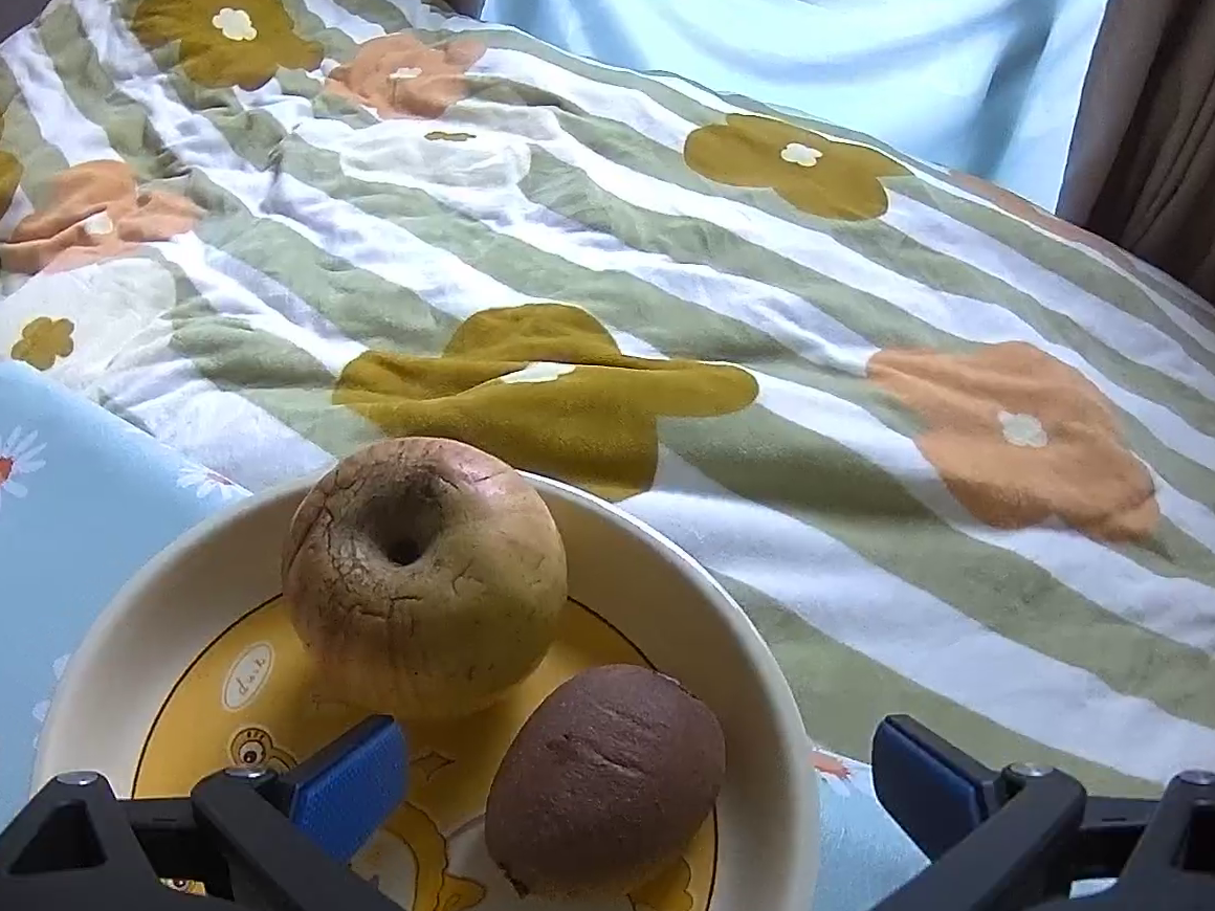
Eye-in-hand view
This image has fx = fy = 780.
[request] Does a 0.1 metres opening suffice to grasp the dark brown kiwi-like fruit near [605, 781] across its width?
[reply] yep
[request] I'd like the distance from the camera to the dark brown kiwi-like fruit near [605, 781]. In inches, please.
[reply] Looks like 6.7 inches.
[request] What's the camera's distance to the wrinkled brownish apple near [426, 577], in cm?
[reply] It's roughly 17.1 centimetres from the lens.
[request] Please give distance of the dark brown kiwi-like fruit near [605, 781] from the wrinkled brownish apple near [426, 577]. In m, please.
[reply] Looks like 0.061 metres.
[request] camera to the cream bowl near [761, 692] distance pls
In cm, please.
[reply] Close to 19.5 centimetres.
